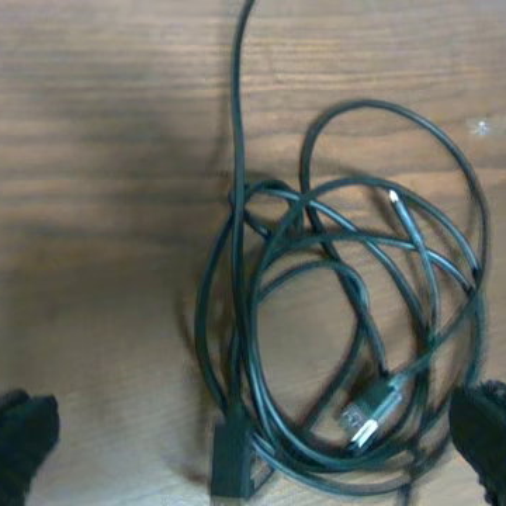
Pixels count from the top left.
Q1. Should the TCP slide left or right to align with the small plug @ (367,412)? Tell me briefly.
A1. Should be right.

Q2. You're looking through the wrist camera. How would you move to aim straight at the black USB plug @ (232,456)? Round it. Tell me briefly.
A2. Move 1 cm to the left and 7 cm down.

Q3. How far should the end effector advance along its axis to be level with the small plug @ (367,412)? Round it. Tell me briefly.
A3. Something like 8 cm.

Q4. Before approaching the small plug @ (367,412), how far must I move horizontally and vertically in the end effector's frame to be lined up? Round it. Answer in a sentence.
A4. Move the gripper 5 cm to the right and 8 cm down.

